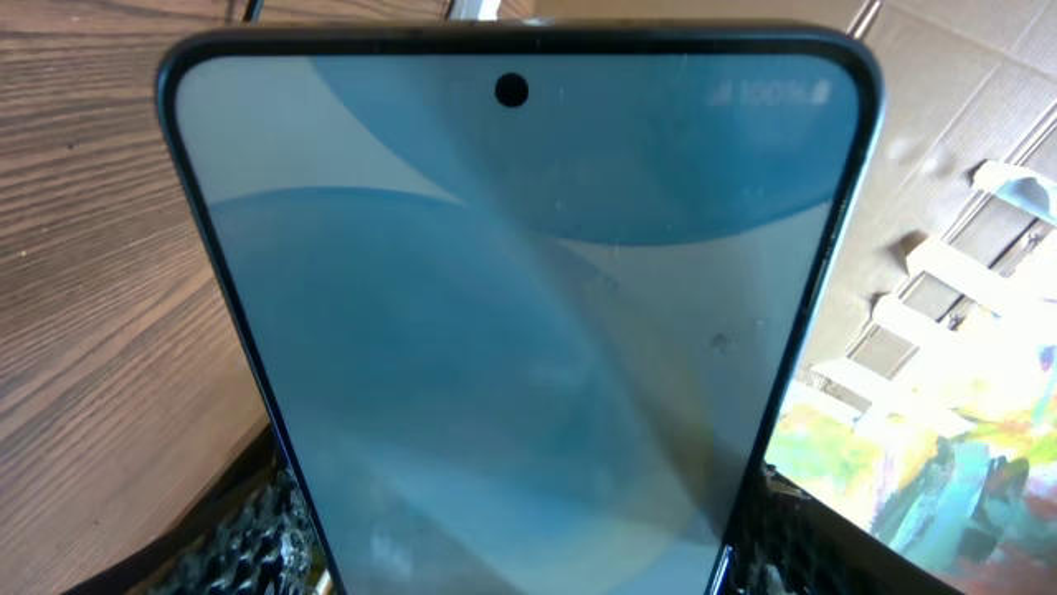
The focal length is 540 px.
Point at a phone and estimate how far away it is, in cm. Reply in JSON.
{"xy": [519, 209], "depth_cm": 6.5}
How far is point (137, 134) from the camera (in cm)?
18.8
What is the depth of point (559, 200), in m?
0.064
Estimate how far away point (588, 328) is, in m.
0.073
